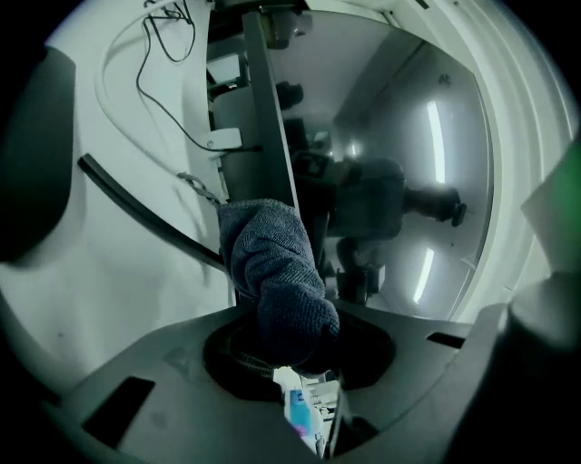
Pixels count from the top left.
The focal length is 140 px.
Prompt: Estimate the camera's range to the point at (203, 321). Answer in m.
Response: It's roughly 0.073 metres from the lens.

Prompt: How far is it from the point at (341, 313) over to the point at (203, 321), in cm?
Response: Close to 9.5 centimetres.

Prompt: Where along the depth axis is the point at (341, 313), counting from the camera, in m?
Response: I'd estimate 0.085 metres.

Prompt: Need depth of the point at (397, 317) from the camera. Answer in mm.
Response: It's 65 millimetres away.

